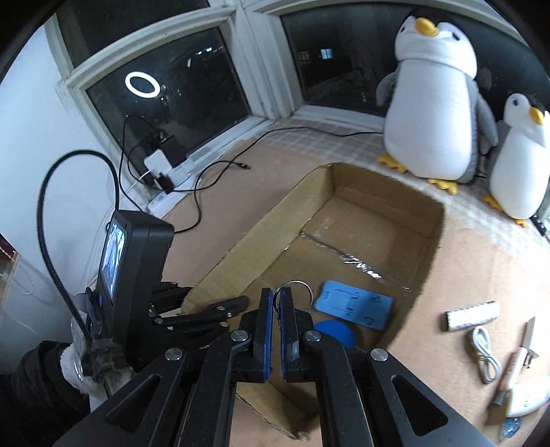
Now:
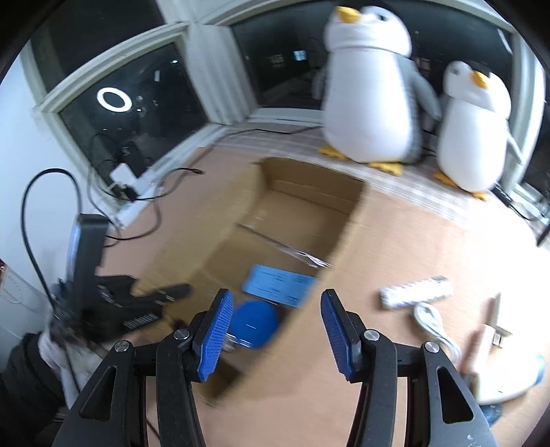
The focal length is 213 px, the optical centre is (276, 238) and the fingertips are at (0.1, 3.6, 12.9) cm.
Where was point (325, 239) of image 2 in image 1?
[396, 257]
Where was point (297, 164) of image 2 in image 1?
[368, 173]
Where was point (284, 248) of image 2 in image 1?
[355, 263]
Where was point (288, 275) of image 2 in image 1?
[362, 294]
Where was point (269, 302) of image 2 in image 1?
[345, 322]
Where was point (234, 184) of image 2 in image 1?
[301, 187]
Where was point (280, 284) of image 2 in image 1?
[355, 303]
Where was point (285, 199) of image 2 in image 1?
[350, 208]
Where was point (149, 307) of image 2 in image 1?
[211, 330]
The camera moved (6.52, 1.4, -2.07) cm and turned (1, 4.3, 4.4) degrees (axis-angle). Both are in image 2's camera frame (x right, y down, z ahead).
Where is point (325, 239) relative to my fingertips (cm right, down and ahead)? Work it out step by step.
Match in image 1: (396, 257)
Lens distortion: too large to triangulate
Depth: about 24.8 cm
Right of the camera = (x - centre x) * depth / focal length = (325 - 276) * 24.8 / 213 = 5.7 cm
Down from the camera = (y - centre y) * depth / focal length = (239 - 238) * 24.8 / 213 = 0.1 cm
From the fingertips = (right, down, depth) - fingertips = (5.7, 0.1, 24.8) - (0.1, 3.6, 12.9) = (5.6, -3.5, 11.9) cm
Between the fingers? no
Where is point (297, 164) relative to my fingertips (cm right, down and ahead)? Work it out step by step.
Match in image 1: (368, 173)
Lens distortion: too large to triangulate
Depth: about 26.2 cm
Right of the camera: about 2.7 cm
Down from the camera: about -9.7 cm
From the fingertips = (right, down, depth) - fingertips = (2.7, -9.7, 26.2) - (0.1, 3.6, 12.9) = (2.6, -13.3, 13.3) cm
Between the fingers? no
